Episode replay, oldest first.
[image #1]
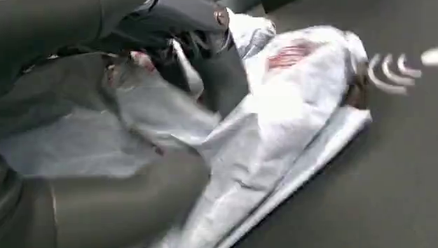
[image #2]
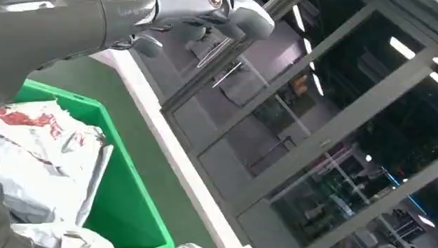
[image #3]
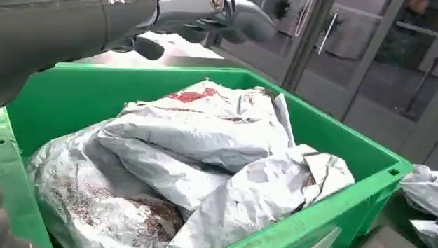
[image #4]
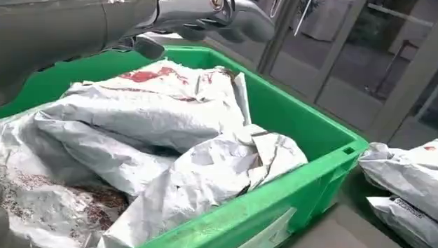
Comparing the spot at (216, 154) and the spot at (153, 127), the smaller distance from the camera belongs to the spot at (216, 154).
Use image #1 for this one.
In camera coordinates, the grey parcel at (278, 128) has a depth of 3.9 inches.
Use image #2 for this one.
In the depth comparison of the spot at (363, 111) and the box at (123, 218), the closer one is the box at (123, 218).
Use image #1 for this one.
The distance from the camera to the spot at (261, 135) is 3.9 inches.
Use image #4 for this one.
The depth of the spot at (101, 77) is 13.3 inches.
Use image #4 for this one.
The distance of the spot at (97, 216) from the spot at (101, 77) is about 7.0 inches.
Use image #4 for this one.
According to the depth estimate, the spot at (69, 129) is 9.0 inches from the camera.
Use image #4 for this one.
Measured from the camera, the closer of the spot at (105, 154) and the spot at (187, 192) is the spot at (187, 192).
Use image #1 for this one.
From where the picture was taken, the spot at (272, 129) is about 3.9 inches away.
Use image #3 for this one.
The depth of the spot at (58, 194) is 8.5 inches.
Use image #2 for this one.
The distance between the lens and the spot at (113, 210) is 16.6 inches.
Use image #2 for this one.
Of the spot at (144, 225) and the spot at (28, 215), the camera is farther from the spot at (144, 225).
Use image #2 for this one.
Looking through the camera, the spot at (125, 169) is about 16.9 inches away.
